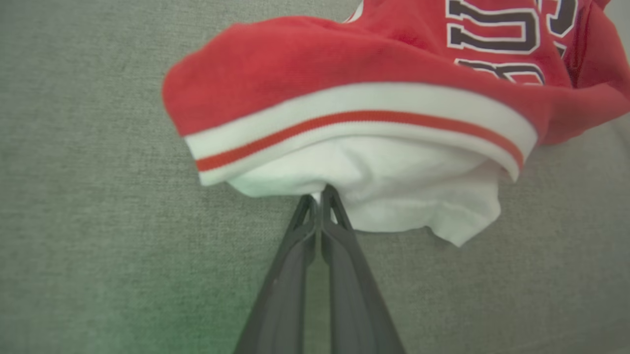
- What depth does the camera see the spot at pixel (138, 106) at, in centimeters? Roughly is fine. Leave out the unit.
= 10
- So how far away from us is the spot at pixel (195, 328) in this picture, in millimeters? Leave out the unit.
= 85
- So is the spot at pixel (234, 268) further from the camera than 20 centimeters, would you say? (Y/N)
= N.
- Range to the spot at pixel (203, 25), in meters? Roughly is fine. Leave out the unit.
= 0.13
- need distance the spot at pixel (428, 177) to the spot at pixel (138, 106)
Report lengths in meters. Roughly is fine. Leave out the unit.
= 0.13
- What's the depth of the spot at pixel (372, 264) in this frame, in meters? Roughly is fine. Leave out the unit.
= 0.10
